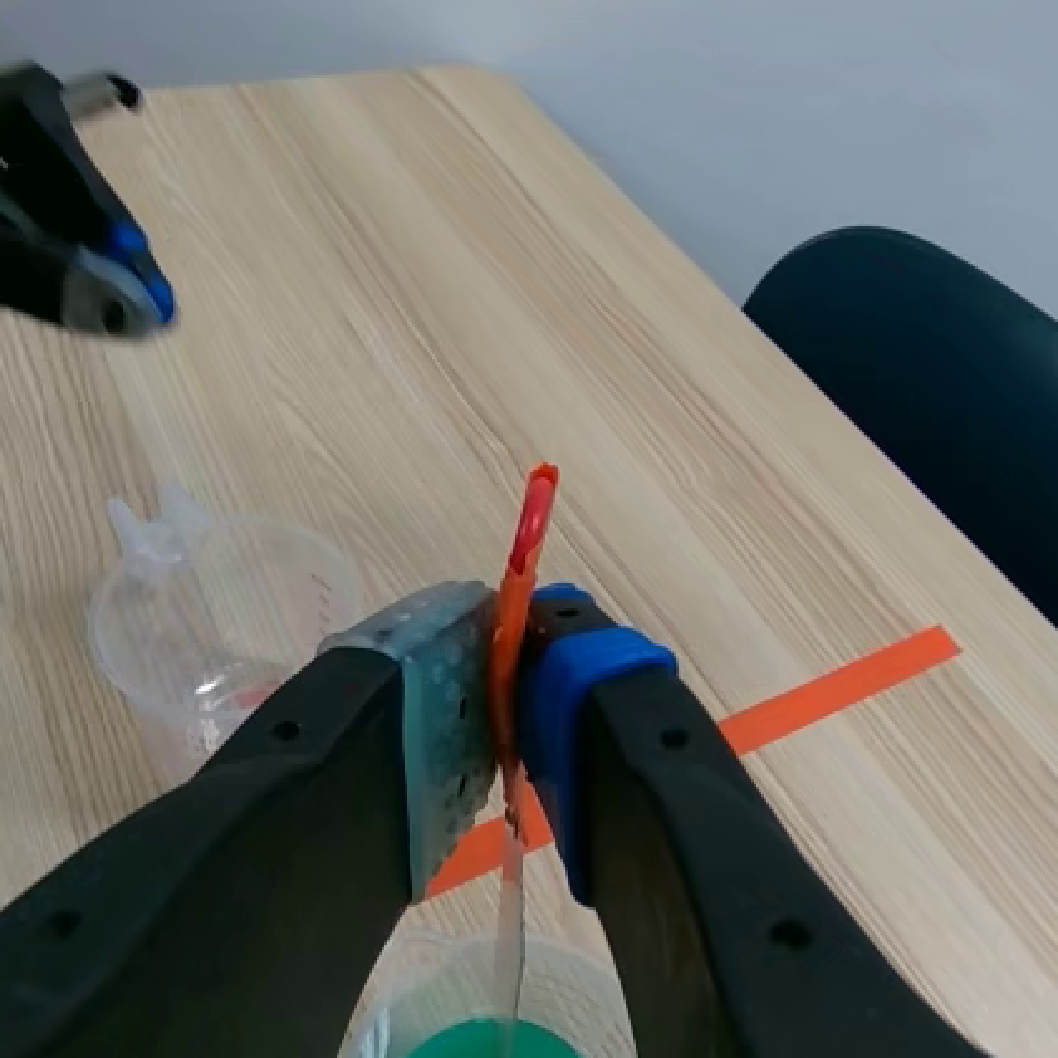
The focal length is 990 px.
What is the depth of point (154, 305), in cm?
32.7
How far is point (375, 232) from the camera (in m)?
0.666
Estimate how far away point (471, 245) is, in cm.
67.5
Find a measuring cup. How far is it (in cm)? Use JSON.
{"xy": [214, 619], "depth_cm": 43.3}
